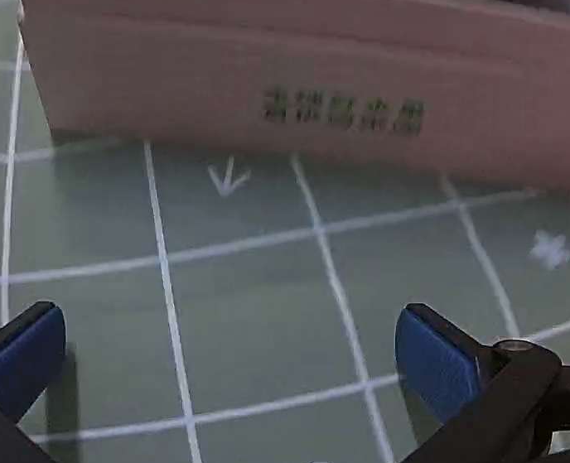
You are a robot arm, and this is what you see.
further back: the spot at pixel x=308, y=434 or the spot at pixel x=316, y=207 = The spot at pixel x=316, y=207
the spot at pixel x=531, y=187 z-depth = 20.3 cm
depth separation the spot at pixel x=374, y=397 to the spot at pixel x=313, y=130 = 3.2 cm
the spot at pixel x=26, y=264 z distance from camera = 17.5 cm
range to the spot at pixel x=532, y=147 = 18.8 cm
